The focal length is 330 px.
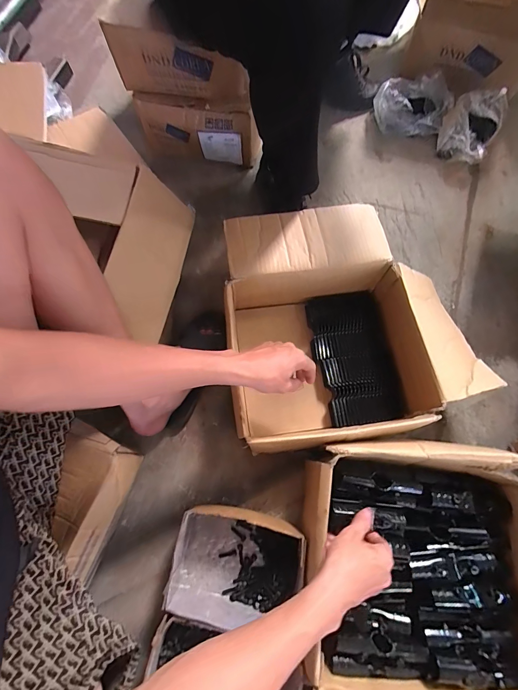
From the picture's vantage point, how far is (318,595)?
355mm

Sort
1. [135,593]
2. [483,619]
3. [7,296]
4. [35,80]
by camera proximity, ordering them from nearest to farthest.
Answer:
1. [7,296]
2. [483,619]
3. [135,593]
4. [35,80]

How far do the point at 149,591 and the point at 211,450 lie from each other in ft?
0.817

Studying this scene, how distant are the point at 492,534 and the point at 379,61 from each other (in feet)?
4.065

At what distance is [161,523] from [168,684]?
31.5 cm

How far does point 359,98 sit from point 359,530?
101.8 centimetres

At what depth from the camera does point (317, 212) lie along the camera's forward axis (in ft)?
2.062

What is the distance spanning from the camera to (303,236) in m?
0.618

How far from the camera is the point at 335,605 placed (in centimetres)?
35.7

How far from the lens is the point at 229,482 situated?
60.4 centimetres

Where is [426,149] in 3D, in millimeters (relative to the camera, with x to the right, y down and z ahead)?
(443, -515, 861)

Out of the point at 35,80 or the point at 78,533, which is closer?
the point at 78,533

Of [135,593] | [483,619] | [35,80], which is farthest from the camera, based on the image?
[35,80]

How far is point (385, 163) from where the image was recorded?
0.852 m

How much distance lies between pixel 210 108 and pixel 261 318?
18.99 inches

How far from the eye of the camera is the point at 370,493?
533 mm

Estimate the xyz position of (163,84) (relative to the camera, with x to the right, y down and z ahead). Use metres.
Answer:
(-0.213, -0.579, 0.726)

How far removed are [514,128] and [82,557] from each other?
52.99 inches

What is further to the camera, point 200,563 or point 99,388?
point 200,563

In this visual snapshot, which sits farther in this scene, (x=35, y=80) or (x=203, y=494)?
(x=35, y=80)

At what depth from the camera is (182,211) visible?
615 millimetres

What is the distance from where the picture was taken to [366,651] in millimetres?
453

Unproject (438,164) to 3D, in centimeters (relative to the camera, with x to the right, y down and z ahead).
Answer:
(47.0, -47.1, 85.3)
